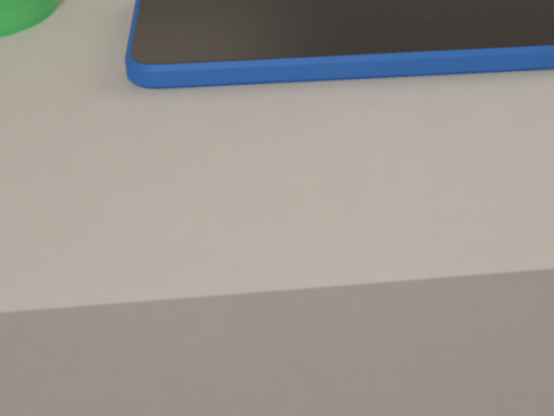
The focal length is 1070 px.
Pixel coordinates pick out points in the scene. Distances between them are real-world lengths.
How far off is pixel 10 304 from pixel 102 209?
4.1 centimetres

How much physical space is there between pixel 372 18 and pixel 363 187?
88 millimetres

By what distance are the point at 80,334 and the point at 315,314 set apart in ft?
0.17

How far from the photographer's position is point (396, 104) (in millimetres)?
310

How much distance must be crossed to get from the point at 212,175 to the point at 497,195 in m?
0.07

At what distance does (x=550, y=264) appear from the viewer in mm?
243

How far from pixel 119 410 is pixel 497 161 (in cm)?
11.6

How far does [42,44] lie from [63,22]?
1.9 centimetres

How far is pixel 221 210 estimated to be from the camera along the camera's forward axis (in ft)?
0.87

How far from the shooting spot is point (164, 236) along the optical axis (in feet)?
0.85

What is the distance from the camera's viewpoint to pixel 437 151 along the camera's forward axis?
287 millimetres

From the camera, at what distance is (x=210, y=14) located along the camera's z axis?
349 mm

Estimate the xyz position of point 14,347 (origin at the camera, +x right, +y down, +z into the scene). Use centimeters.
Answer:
(-5.9, 3.2, 24.1)

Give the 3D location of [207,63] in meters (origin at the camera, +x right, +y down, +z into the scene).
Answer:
(-0.021, -0.043, 0.319)

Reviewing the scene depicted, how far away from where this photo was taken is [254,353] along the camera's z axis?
9.75 inches

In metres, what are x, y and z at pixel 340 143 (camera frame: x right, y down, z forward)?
(0.017, -0.018, 0.292)

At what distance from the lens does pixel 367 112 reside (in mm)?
306

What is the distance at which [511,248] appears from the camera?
0.25 meters
